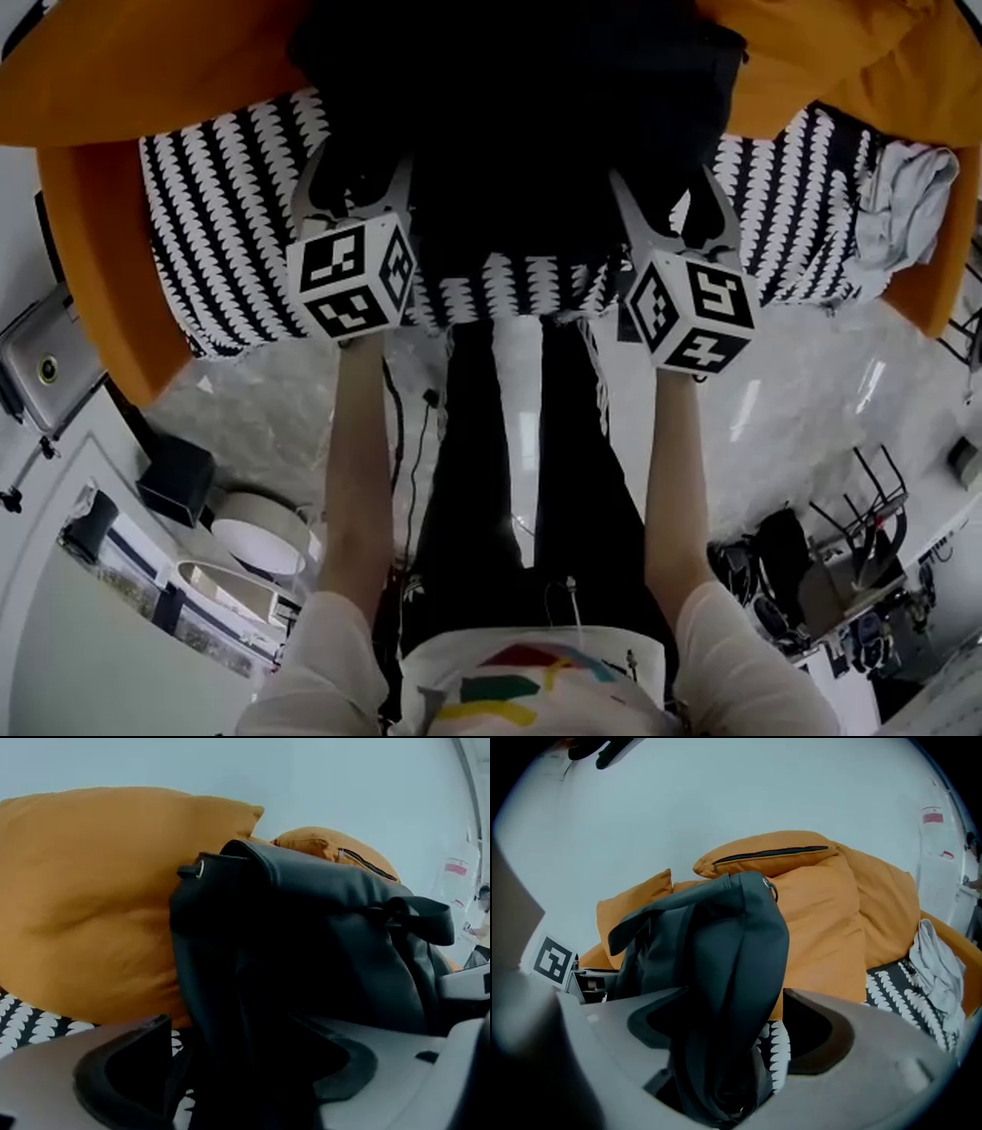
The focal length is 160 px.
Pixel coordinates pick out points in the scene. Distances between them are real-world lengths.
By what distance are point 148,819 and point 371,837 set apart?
0.65 metres

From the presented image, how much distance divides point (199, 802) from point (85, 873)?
5.76 inches

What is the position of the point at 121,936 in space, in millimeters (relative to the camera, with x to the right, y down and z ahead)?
(-131, 2, 145)

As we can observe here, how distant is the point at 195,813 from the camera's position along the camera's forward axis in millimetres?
154

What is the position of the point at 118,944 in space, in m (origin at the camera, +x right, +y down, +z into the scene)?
(-0.133, 0.012, 0.142)

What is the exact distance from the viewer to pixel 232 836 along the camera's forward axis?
184 mm

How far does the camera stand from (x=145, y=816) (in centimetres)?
13.0

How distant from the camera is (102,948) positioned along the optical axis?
5.33 inches

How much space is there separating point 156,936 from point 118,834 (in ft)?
0.38

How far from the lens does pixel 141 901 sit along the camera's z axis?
0.15 meters

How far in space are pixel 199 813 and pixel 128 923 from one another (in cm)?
14.6

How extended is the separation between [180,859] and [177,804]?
66mm

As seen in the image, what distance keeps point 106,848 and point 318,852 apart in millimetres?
300

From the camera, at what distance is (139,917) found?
15.4 cm

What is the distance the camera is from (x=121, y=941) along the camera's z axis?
14.4 cm

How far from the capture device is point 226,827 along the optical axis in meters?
0.18

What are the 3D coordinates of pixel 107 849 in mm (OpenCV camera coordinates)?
(-136, -86, 120)

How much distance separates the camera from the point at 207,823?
6.40 inches
